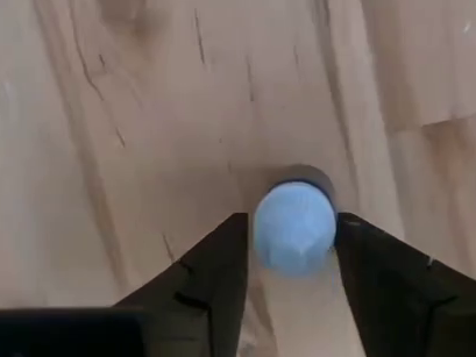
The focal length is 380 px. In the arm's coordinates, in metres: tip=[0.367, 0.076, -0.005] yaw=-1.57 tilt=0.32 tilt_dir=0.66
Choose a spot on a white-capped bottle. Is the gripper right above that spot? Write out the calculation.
White-capped bottle: at (292, 226)
Spot straight below the gripper: (298, 226)
Error right in the picture: about 0.000 m
Error up in the picture: about 0.004 m
Picture right, in the arm's axes = (cos(yaw), sin(yaw)) = (cos(-1.57), sin(-1.57)) = (0.001, -1.000)
Picture up, in the arm's axes = (-sin(yaw), cos(yaw)) = (1.000, 0.001)
Move = error right * picture right + error up * picture up = 0.000 * (0.001, -1.000) + 0.004 * (1.000, 0.001) = (0.004, 0.000) m
Goal = tip + move = (0.367, 0.076) + (0.004, 0.000) = (0.371, 0.076) m
Distance to move = sqrt(0.004^2 + 0.000^2) = 0.004 m
Lined up (within 0.02 m)? 0.004 < 0.02, so yes
